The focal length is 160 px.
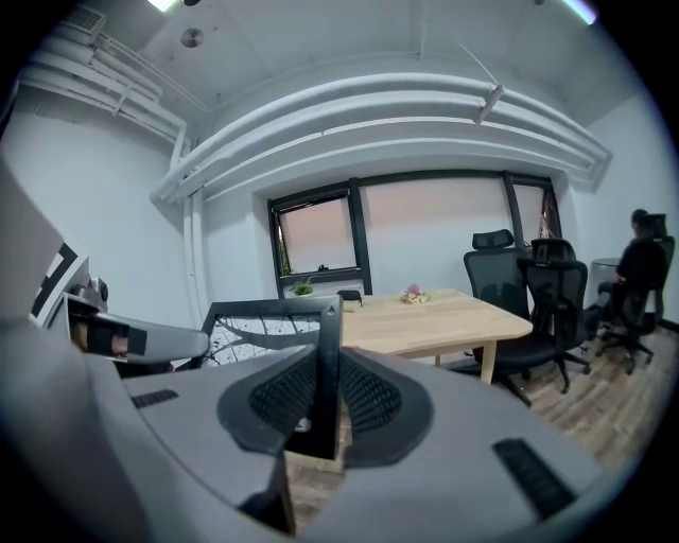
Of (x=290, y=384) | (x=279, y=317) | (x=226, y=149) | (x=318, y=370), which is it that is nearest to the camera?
(x=290, y=384)

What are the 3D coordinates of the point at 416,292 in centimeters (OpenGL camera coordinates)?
(45.5, -11.4, -82.8)

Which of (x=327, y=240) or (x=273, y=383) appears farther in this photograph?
(x=327, y=240)

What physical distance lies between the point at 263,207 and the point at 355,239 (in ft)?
3.174

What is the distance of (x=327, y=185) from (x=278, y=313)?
1.583 metres

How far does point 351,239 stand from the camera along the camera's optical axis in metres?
1.574

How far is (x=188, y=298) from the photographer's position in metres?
1.315

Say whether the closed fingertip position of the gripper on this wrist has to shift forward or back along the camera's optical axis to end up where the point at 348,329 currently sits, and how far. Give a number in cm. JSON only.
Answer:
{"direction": "forward", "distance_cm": 54.0}

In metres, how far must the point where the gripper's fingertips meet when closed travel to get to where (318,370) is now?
0.018

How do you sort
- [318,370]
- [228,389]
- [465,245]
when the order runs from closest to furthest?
[228,389]
[318,370]
[465,245]

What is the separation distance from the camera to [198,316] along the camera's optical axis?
51.96 inches

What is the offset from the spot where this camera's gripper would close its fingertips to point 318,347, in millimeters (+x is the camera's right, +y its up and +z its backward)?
(-4, -3, -5)

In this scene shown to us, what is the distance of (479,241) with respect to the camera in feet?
3.392

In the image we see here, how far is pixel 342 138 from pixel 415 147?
1.927 feet

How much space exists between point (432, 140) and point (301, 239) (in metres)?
1.534

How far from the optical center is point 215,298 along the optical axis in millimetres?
1502

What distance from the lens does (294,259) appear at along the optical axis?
1.747m

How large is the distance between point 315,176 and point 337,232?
576 mm

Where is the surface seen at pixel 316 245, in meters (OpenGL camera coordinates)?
(-0.183, 0.275, -1.664)

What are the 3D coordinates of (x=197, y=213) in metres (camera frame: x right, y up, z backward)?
(-1.359, 0.581, -1.269)

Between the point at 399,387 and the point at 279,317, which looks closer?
the point at 399,387

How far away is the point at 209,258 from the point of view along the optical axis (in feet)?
4.843

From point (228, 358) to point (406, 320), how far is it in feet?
2.173

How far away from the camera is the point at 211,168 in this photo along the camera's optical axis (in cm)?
101.4

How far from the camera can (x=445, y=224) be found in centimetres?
132.7

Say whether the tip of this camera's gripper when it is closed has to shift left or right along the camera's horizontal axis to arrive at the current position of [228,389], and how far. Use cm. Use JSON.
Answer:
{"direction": "left", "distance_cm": 3.5}

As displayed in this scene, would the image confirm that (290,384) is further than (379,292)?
No
